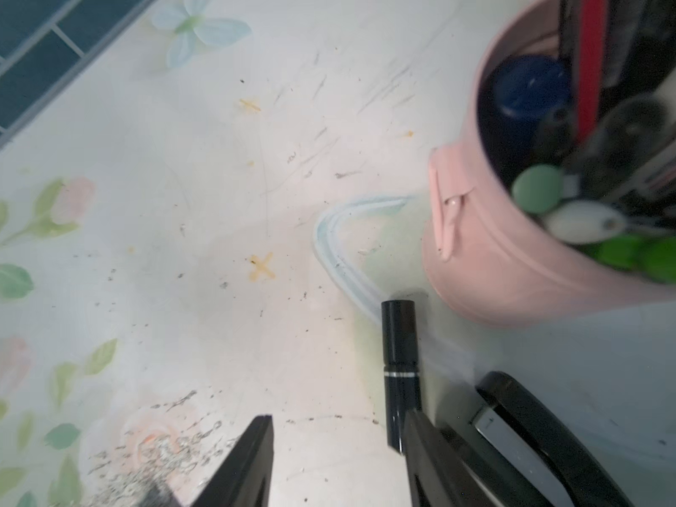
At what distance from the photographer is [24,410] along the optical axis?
0.667ft

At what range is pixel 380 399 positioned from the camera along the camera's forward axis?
0.175 metres

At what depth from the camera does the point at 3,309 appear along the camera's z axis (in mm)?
230

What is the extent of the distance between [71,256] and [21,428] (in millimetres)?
123

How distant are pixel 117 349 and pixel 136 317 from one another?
2.5cm

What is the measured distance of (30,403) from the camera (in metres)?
0.204

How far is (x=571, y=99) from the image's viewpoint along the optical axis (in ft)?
0.279

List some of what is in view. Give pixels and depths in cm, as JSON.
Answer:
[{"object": "black lipstick", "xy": [399, 350], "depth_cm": 16.4}]

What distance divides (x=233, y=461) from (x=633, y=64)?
0.468ft

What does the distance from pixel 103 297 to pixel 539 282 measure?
283 mm

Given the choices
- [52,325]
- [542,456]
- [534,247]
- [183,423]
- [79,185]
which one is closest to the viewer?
[534,247]

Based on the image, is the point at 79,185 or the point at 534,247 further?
the point at 79,185

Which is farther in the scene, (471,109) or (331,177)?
(331,177)

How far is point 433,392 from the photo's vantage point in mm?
173

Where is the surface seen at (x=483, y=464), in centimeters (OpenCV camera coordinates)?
(7.2, 9.8, 14.1)

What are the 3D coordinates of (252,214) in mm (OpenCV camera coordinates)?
(-67, -28, 223)

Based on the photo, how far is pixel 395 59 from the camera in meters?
0.248

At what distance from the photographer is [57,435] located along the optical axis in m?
0.195
